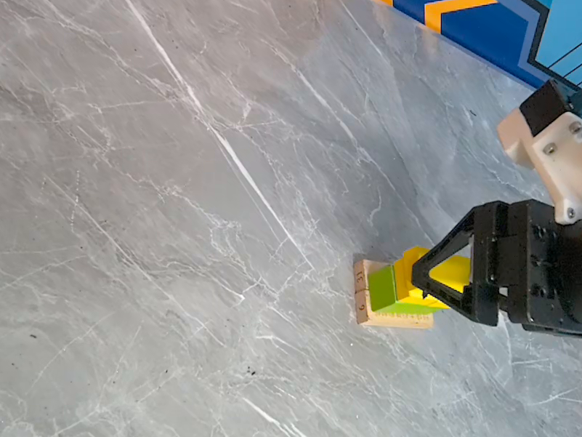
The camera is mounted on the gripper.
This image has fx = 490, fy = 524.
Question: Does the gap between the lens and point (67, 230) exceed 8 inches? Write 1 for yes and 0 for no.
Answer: 1

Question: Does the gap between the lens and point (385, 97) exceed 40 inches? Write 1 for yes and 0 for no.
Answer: 0

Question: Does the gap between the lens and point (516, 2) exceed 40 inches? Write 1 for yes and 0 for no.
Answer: 0

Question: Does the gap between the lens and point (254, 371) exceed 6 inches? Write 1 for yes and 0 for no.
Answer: 1

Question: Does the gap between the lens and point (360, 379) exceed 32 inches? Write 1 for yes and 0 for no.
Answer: 0

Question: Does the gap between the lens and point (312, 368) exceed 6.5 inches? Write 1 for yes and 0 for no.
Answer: 1

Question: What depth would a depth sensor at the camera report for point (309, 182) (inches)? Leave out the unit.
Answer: 16.9

